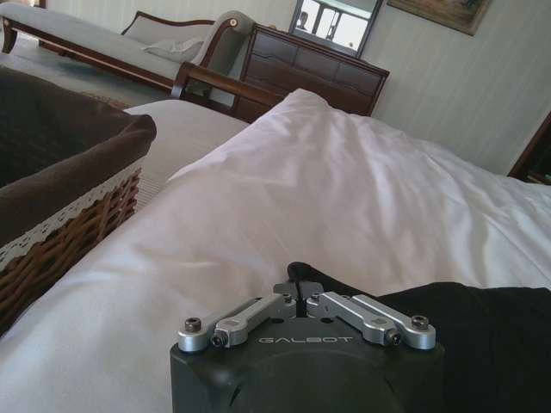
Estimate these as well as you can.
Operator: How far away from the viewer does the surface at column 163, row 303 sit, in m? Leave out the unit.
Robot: 0.161
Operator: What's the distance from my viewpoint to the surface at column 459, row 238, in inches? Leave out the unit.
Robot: 19.1
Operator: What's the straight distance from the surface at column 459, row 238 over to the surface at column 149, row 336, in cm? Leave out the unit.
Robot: 46.5
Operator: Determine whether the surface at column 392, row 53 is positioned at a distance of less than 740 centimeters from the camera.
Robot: yep
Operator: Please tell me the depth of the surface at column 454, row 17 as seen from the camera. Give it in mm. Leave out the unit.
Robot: 2850
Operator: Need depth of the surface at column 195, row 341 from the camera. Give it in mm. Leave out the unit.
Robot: 121
